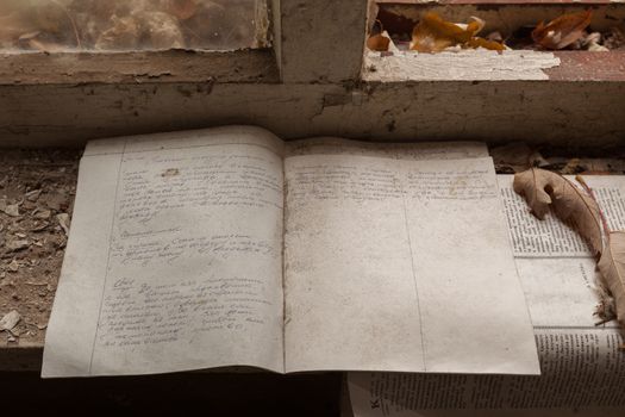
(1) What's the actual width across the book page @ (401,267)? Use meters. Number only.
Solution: 0.171
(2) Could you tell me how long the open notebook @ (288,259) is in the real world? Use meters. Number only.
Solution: 0.328
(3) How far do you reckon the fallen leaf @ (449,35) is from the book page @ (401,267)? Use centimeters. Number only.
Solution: 21.6
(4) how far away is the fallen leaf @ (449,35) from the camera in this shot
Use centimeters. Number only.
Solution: 76.6
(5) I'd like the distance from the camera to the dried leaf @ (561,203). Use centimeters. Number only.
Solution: 69.7
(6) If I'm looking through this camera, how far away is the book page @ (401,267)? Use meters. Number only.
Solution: 0.673
